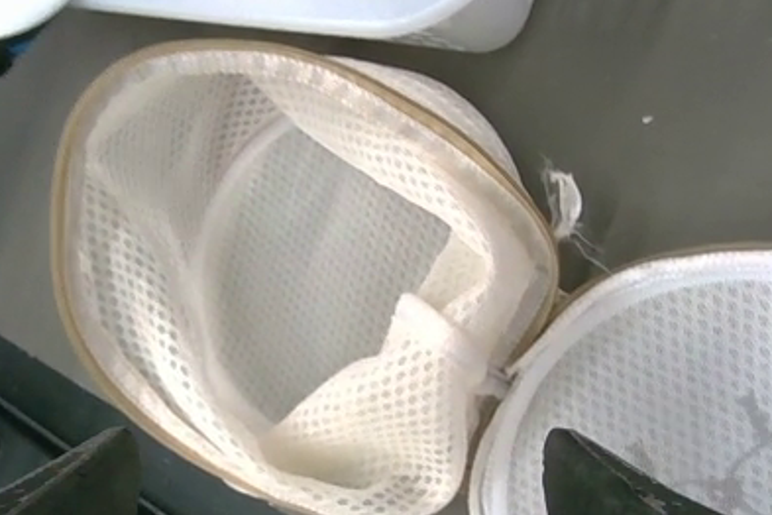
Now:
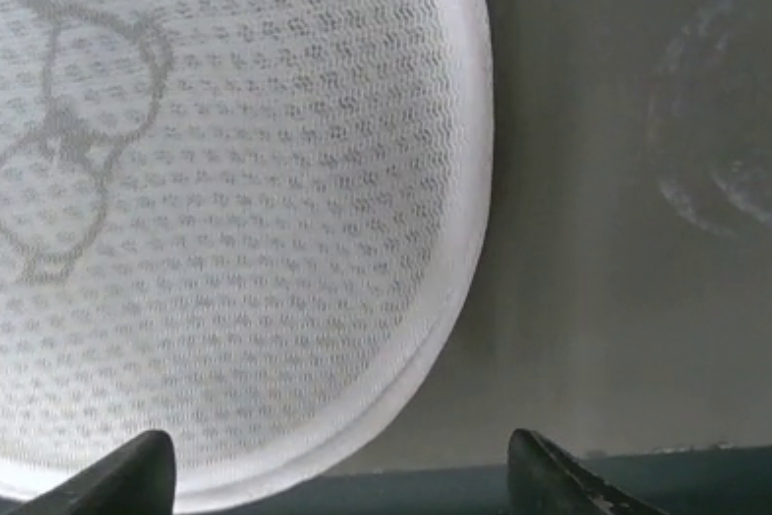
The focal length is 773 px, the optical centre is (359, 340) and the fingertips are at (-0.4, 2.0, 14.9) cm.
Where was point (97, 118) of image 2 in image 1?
[751, 497]
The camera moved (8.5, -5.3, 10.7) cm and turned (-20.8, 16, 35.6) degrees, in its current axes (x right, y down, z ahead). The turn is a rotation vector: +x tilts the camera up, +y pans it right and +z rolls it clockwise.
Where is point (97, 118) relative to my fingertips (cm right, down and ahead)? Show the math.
In image 1: (751, 497)
Lens distortion: small
With the camera's turn undone = (751, 497) rotated by (20.8, -16, -35.6) degrees = (461, 46)
Shift in x = 461 - 97 = 364 px
Pixels from centre = 461 - 359 = 102 px
Depth = (focal length * move right - pixels from centre * move ahead) / shift = (773 * 8.5 - 102 * 10.7) / 364 = (6570.5 - 1091.4) / 364 = 5479.1 / 364 = 15.1 cm
Right of the camera = (x - centre x) * depth / focal length = (97 - 359) * 15.1 / 773 = -5.1 cm
Down from the camera = (y - centre y) * depth / focal length = (118 - 340) * 15.1 / 773 = -4.3 cm
Offset = (right, down, depth) - fingertips = (-5.1, -4.3, 15.1) - (-0.4, 2.0, 14.9) = (-4.7, -6.3, 0.2) cm
Would the fingertips close on that exact spot? no
